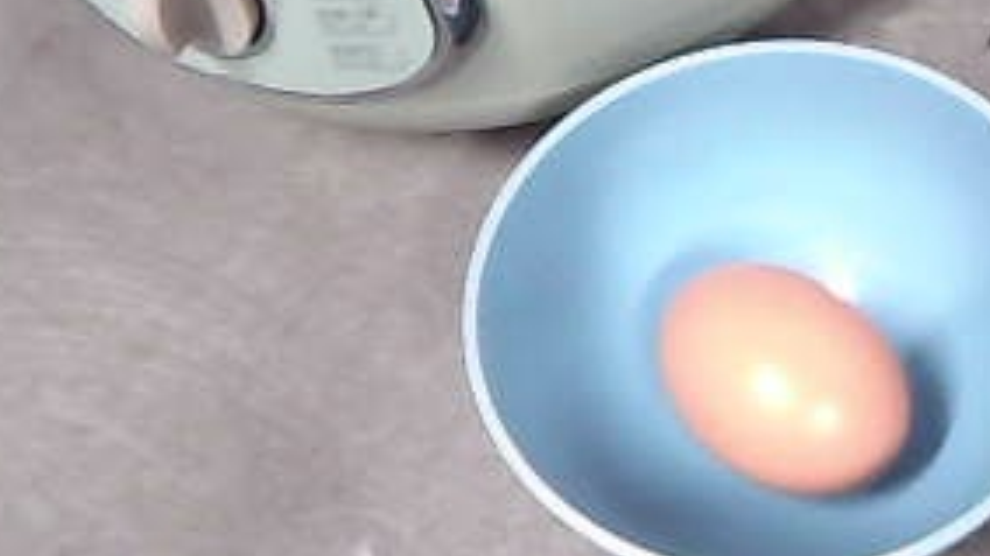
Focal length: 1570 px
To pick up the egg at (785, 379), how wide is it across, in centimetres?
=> around 4.0 cm
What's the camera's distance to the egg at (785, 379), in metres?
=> around 0.321 m
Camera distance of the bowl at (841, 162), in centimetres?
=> around 35.1 cm
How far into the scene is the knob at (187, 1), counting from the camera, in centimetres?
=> around 34.6 cm
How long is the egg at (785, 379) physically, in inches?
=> around 2.2 in
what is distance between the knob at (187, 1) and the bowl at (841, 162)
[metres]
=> around 0.149 m
